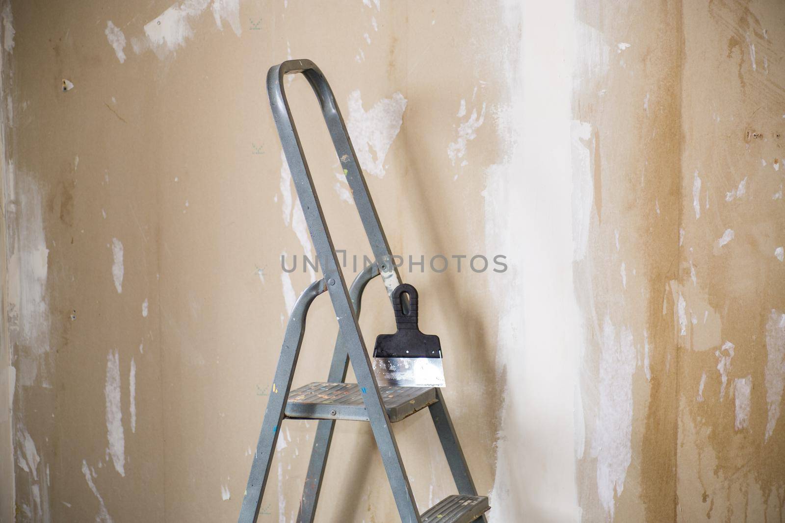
[request] From the ladder step at <353, 401>, how far is the surface at <157, 417>?
a) 74 cm b) 151 cm
[reply] a) 74 cm
[request] is the camera less than 300 cm away from the ladder step at <353, 401>
a) No b) Yes
[reply] b) Yes
[request] Is the distance from the camera to the putty knife at <407, 349> smaller than the distance from the camera to the surface at <157, 417>?
a) No b) Yes
[reply] b) Yes
[request] Does the surface at <625, 436> or the surface at <170, 315> sit farther from the camera?
a) the surface at <625, 436> b) the surface at <170, 315>
[reply] b) the surface at <170, 315>
